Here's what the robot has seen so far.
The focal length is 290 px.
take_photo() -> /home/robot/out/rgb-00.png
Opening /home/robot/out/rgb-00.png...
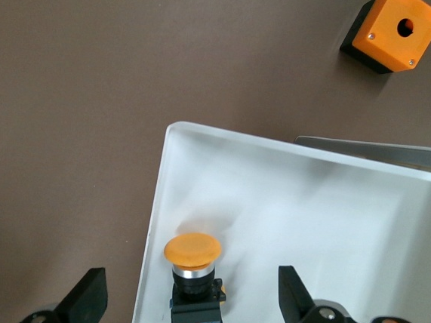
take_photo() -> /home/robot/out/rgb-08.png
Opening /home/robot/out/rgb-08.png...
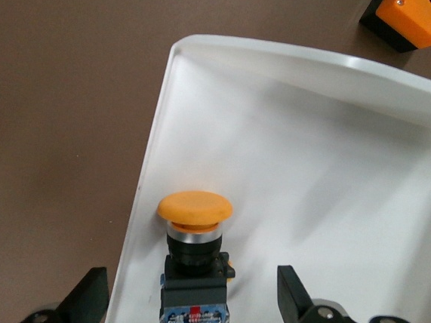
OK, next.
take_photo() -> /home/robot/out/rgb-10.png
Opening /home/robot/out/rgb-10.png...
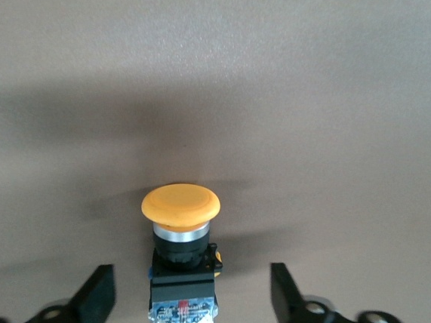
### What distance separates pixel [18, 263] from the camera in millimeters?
159 mm.

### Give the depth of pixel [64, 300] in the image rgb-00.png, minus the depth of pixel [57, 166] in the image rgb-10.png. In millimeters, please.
-35 mm.

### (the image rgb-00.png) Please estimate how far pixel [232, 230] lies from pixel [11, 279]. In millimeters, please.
401 mm.

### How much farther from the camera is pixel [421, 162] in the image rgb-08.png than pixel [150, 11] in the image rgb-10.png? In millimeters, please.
43 mm.

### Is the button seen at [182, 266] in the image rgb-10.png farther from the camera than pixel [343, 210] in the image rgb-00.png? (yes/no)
No.

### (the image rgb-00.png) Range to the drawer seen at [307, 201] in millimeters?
219 mm.

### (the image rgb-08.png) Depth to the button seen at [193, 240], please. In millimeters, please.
143 mm.

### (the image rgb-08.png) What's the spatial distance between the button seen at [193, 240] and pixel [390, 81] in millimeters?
110 mm.

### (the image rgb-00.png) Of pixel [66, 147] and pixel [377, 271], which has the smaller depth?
Pixel [377, 271].

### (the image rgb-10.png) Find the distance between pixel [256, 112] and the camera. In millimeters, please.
158 mm.

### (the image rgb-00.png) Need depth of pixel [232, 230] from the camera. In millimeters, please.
217 mm.

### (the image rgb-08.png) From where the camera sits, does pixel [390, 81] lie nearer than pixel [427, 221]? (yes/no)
Yes.

